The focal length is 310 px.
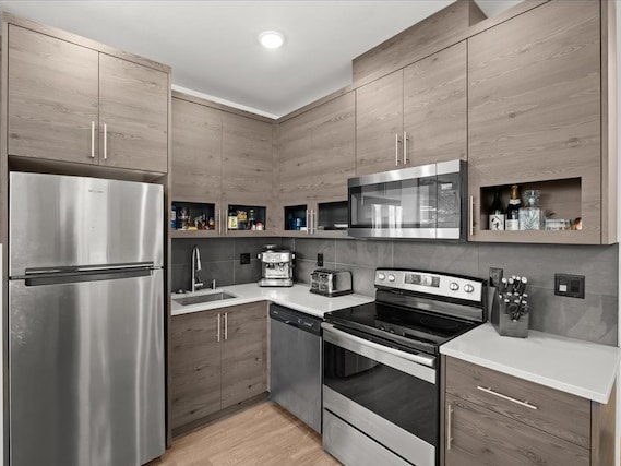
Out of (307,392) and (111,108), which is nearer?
(111,108)

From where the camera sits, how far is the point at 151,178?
2086 millimetres

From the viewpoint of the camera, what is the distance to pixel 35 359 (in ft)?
4.77

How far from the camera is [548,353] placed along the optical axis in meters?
1.39

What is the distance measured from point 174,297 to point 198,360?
601 mm

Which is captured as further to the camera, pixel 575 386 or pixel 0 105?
pixel 0 105

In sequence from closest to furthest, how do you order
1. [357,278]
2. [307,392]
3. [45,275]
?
1. [45,275]
2. [307,392]
3. [357,278]

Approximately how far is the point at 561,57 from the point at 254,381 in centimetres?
267

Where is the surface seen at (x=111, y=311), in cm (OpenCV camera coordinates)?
(-107, 42, 165)

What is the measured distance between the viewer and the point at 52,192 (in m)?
1.48

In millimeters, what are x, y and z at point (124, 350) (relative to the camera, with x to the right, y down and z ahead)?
(-1030, 653, 1703)

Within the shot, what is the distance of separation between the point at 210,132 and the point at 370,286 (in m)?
1.79

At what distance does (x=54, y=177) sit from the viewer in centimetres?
148

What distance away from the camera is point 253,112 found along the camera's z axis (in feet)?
9.94

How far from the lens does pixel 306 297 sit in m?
2.46

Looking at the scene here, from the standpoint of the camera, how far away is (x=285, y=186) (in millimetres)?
2864

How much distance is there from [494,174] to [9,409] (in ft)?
8.46

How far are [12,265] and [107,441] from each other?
3.44ft

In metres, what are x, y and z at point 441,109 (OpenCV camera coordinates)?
(0.73, -0.69, 1.78)

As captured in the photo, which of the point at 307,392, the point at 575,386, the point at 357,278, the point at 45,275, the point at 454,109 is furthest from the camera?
the point at 357,278

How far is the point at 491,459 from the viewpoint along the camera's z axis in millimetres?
1293

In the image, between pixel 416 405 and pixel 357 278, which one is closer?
pixel 416 405

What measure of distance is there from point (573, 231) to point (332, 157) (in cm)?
152
